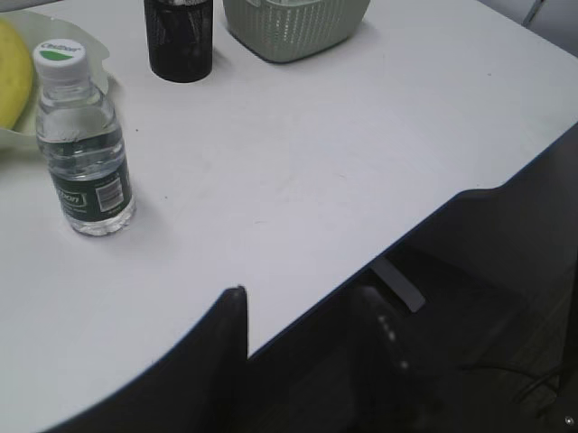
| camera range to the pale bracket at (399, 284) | 1234 millimetres |
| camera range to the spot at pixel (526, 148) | 568 millimetres |
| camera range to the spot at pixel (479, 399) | 70 millimetres |
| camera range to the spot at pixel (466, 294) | 1282 millimetres |
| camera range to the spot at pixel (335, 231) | 439 millimetres |
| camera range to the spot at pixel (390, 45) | 685 millimetres |
